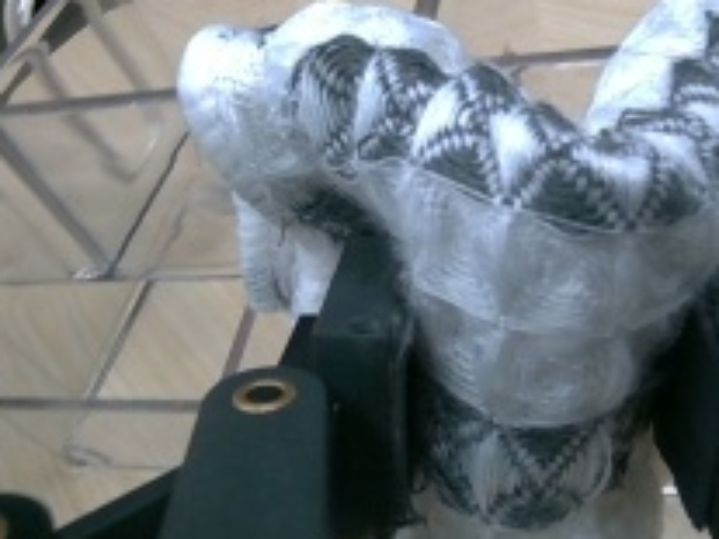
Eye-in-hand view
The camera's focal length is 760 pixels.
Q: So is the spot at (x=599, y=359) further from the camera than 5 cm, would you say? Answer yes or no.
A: Yes
